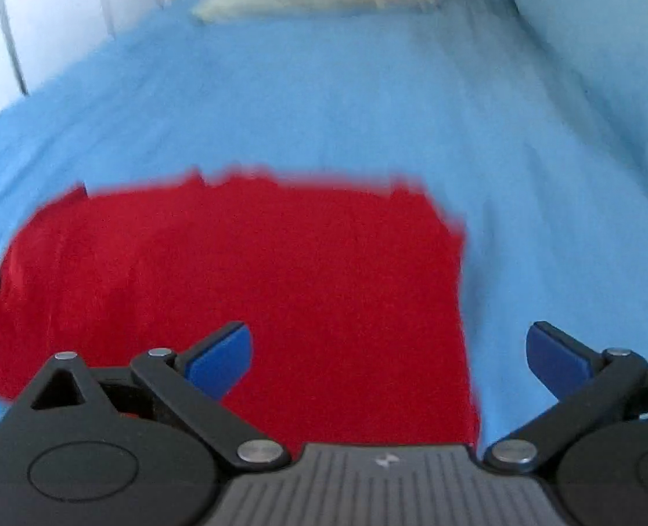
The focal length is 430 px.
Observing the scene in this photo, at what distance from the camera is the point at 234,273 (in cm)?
29.3

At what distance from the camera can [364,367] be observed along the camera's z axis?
0.733ft

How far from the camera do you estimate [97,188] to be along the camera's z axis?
0.423m

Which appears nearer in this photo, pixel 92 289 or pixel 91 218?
pixel 92 289

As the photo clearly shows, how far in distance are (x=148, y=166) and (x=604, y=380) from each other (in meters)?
0.465

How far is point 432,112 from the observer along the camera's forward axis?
0.449 metres

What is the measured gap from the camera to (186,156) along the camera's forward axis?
444mm

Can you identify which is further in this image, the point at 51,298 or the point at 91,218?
the point at 91,218

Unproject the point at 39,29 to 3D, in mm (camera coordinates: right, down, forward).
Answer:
(-902, -671, 963)

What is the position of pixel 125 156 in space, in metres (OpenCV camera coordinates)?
(-0.242, -0.121, 0.470)

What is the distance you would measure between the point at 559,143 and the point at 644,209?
118 mm

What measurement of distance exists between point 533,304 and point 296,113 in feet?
1.187

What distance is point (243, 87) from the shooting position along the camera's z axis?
0.581 m

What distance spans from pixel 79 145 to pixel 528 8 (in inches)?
32.86

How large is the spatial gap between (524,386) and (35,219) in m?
0.471

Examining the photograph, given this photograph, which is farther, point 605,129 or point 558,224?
point 605,129

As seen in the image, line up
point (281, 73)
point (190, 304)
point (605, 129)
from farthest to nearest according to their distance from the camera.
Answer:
point (281, 73)
point (605, 129)
point (190, 304)

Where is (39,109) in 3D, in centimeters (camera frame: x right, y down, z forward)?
(-57.4, -28.2, 67.7)

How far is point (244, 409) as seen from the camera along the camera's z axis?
0.709ft

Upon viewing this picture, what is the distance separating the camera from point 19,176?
48.5 cm

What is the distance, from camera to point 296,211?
0.336 meters

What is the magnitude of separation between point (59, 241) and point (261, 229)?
20.4 centimetres

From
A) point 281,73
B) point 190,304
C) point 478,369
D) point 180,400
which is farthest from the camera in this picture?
point 281,73
